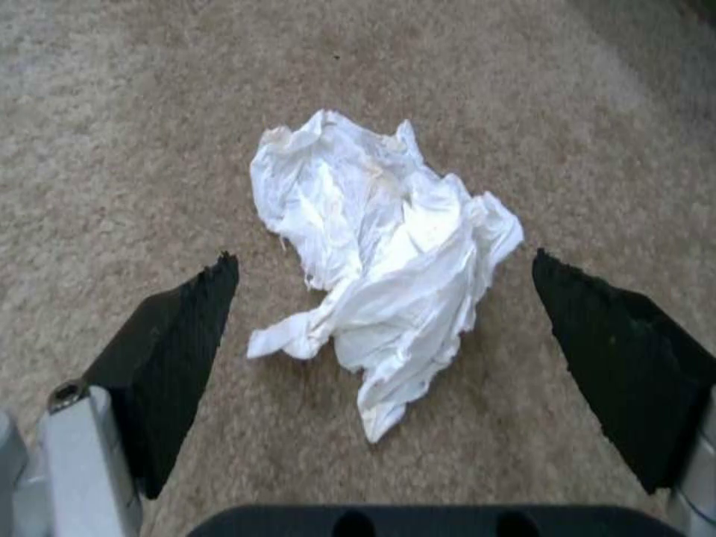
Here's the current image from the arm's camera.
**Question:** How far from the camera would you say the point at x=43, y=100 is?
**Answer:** 17.4 centimeters

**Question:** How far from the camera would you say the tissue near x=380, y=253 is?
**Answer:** 14.2 centimeters

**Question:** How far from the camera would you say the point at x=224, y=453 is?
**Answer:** 12.5 centimeters

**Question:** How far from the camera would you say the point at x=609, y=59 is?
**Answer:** 27.3 centimeters

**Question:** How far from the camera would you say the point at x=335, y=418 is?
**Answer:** 13.6 centimeters

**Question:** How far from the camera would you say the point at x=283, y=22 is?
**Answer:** 23.0 centimeters

